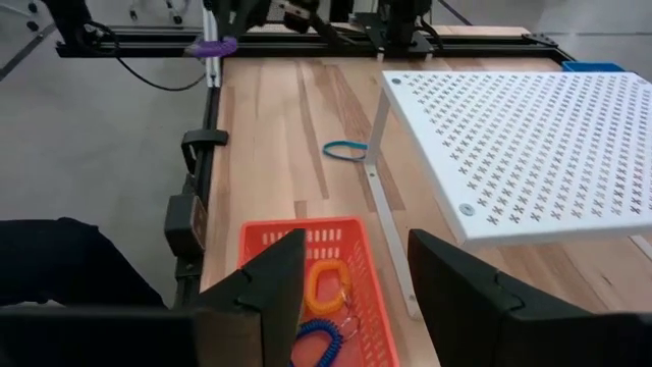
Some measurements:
<question>A horizontal line sweeps down the photo from the top edge. Which of the blue coil at (316,325) or the orange coil at (333,264) does it touch first?</question>
<answer>the orange coil</answer>
<question>With scissors working down from the picture's top, which of the orange coil at (333,264) or the blue coil at (316,325) do they reach first?</question>
<answer>the orange coil</answer>
